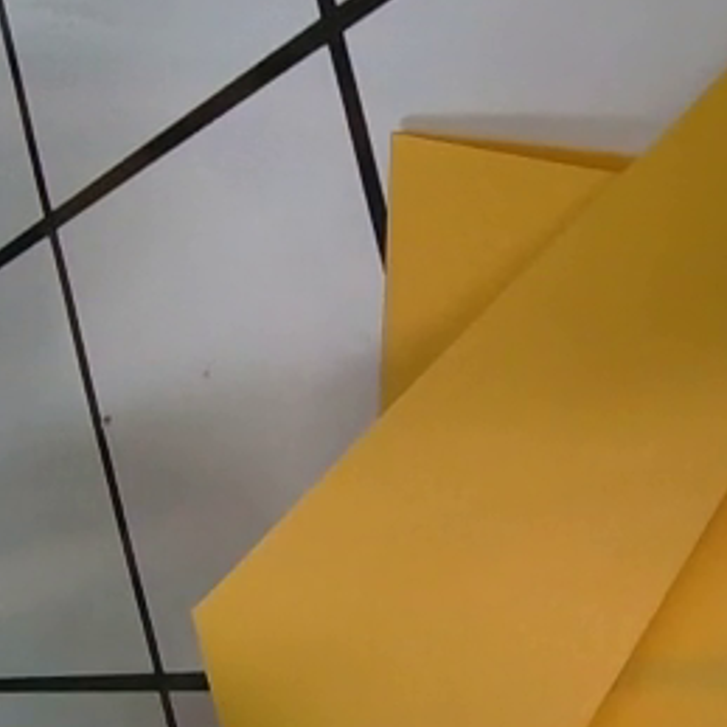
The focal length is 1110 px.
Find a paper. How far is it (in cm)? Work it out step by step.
Pixel: (416, 647)
Opposite edges: (347, 457), (639, 635)
Apparent span = sqrt((639 - 347)^2 + (635 - 457)^2) = 342 px
True span: about 4.3 cm
Distance = focal length * true span / apparent span = 1110 * 4.3 / 342 = 14.0 cm
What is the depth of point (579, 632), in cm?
13.8
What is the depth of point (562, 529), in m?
0.136
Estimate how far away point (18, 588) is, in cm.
27.5
